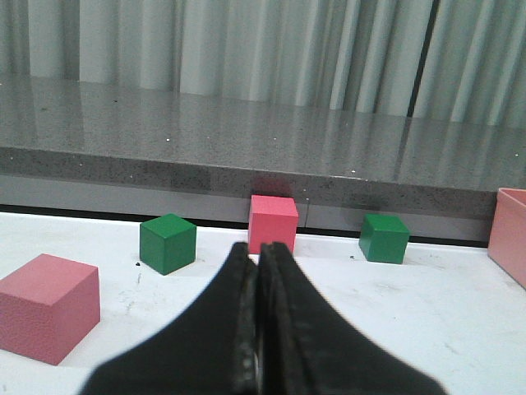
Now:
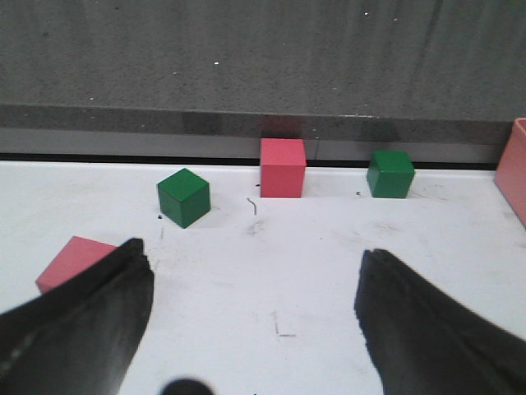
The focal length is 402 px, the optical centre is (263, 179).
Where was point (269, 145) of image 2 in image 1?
[260, 199]
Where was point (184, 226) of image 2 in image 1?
[164, 273]
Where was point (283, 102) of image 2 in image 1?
[275, 164]
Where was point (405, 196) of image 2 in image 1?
[401, 262]
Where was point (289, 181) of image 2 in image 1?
[280, 233]
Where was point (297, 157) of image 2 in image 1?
[289, 209]
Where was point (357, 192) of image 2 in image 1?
[351, 256]
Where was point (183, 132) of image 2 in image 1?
[172, 187]
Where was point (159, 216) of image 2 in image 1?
[138, 263]
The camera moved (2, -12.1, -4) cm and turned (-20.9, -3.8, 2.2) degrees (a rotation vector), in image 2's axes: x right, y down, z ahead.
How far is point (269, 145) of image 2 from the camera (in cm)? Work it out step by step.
Same point in image 1: (260, 199)
Lens distortion: small
Corrected for the turn = (260, 199) rotated by (20.9, 3.8, -2.2) degrees = (285, 47)
Disparity in y = 47 - 145 = -98 px
Pixels from centre = 47 - 179 = -132 px
Depth = (focal length * move down - pixels from centre * move ahead) / disparity = (402 * (-12.1) - (-132) * (-4)) / (-98) = (-4864.2 - 528) / (-98) = -5392.2 / (-98) = 55.0 cm
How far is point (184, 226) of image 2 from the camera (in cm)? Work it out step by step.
Same point in image 1: (164, 273)
Lens distortion: small
Corrected for the turn = (164, 273) rotated by (20.9, 3.8, -2.2) degrees = (194, 127)
Disparity in y = 127 - 226 = -99 px
Pixels from centre = 127 - 179 = -52 px
Depth = (focal length * move down - pixels from centre * move ahead) / disparity = (402 * (-12.1) - (-52) * (-4)) / (-99) = (-4864.2 - 208) / (-99) = -5072.2 / (-99) = 51.2 cm
